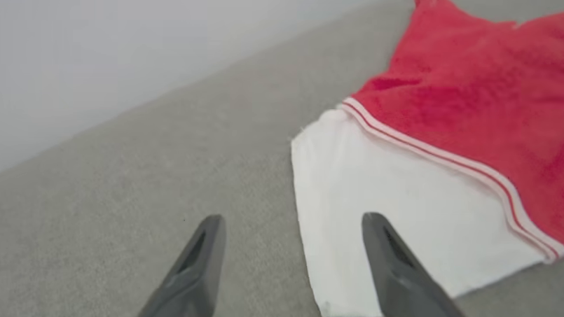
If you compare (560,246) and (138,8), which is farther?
(138,8)

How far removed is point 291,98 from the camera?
355mm

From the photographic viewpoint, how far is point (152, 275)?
8.94 inches

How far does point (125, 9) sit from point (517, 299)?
1.606 ft

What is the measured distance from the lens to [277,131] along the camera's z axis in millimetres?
315

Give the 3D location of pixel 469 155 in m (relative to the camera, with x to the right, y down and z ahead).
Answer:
(0.132, -0.002, 0.239)

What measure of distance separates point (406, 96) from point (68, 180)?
32.0cm

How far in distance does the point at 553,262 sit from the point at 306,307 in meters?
0.14

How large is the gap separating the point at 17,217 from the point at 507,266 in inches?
15.16

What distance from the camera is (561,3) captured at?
0.41 m

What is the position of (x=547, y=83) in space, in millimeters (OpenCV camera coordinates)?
(201, -57, 252)

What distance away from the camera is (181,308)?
73 millimetres

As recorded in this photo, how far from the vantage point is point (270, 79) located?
0.40 meters

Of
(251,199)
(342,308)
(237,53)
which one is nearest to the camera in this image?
(342,308)

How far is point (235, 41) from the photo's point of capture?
1.705ft

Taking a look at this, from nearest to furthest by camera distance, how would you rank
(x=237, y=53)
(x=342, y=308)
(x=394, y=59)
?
(x=342, y=308), (x=394, y=59), (x=237, y=53)

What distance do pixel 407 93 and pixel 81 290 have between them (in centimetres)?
28.2

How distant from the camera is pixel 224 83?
415mm

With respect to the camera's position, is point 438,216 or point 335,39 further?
point 335,39

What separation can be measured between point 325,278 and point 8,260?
252 mm

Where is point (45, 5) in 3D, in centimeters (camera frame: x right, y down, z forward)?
(-26.9, -17.5, 40.0)

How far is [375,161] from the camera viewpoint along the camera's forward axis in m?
0.26

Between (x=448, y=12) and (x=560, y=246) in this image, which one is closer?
(x=560, y=246)
